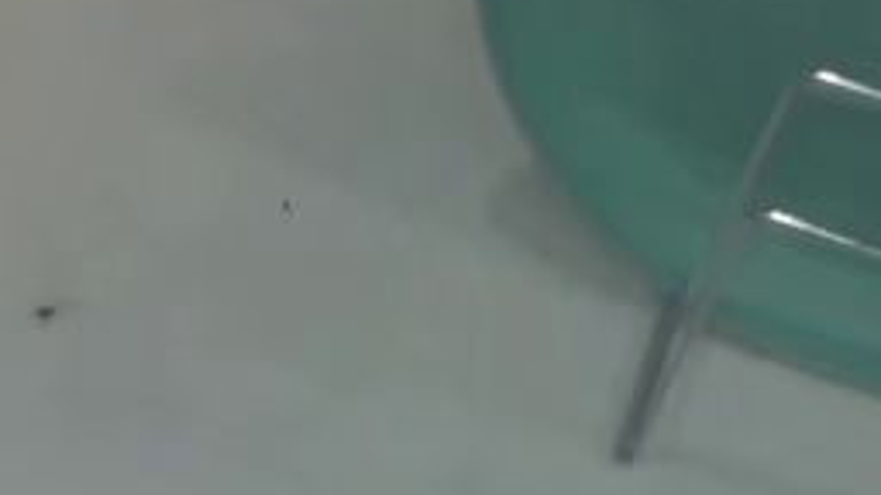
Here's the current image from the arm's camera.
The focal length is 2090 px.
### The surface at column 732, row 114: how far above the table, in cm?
It's 5.5 centimeters up.

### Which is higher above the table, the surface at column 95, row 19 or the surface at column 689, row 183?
The surface at column 689, row 183 is higher.

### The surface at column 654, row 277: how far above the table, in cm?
It's 1.7 centimeters up.

